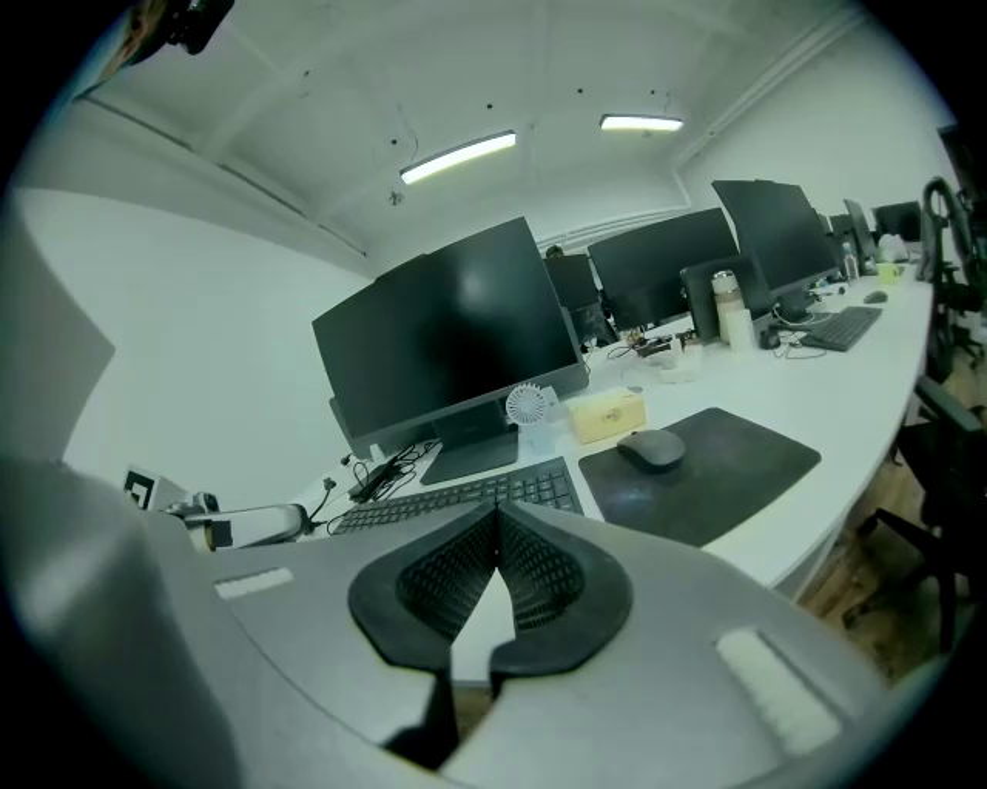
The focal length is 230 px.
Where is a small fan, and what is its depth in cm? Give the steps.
Position in the image: (526, 404)
Edge pixels: (527, 382), (527, 426)
Apparent size = 426 - 382 = 44 px
Real size ≈ 7.3 cm
Depth = focal length * real size / apparent size = 230 * 7.3 / 44 = 38.2 cm
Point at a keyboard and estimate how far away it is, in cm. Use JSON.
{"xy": [546, 483], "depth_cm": 29.5}
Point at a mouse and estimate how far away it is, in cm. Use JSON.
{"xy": [653, 450], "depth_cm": 26.6}
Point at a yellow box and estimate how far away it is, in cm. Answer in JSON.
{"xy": [614, 412], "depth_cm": 35.8}
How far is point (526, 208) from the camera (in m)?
2.79
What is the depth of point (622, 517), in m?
0.21
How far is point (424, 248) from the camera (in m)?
3.06
